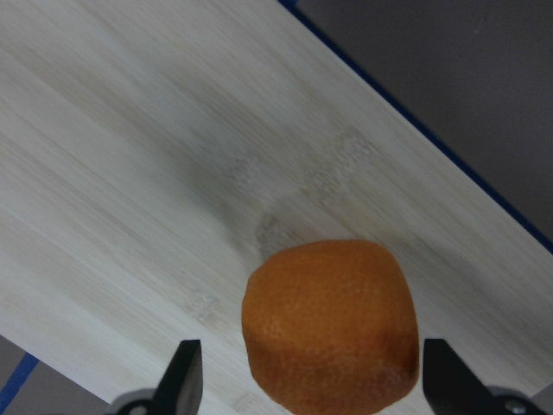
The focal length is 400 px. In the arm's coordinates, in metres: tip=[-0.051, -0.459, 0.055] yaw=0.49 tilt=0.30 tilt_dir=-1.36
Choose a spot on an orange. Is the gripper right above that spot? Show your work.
Orange: at (329, 322)
Going straight down, the gripper lands at: (309, 352)
Offset right in the picture ≈ 0.007 m
Offset up in the picture ≈ 0.026 m
Picture right, in the arm's axes = (cos(yaw), sin(yaw)) = (cos(0.49), sin(0.49)) = (0.882, 0.471)
Picture up, in the arm's axes = (-sin(yaw), cos(yaw)) = (-0.471, 0.882)
Move = offset right · picture right + offset up · picture up = 0.007 · (0.882, 0.471) + 0.026 · (-0.471, 0.882) = (-0.006, 0.026) m
Target = tip + move = (-0.051, -0.459) + (-0.006, 0.026) = (-0.057, -0.433) m
Distance to move = √((-0.006)² + 0.026²) = 0.027 m
Lined up (within 0.02 m)? 0.027 ≥ 0.02, so no
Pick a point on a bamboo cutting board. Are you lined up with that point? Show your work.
Bamboo cutting board: at (187, 138)
Going straight down, the gripper lands at: (309, 352)
Offset right in the picture ≈ -0.057 m
Offset up in the picture ≈ 0.077 m
Picture right, in the arm's axes = (cos(yaw), sin(yaw)) = (cos(0.49), sin(0.49)) = (0.882, 0.471)
Picture up, in the arm's axes = (-sin(yaw), cos(yaw)) = (-0.471, 0.882)
Move = offset right · picture right + offset up · picture up = -0.057 · (0.882, 0.471) + 0.077 · (-0.471, 0.882) = (-0.087, 0.041) m
Target = tip + move = (-0.051, -0.459) + (-0.087, 0.041) = (-0.138, -0.418) m
Distance to move = √((-0.087)² + 0.041²) = 0.096 m
Lined up (within 0.02 m)? 0.096 ≥ 0.02, so no
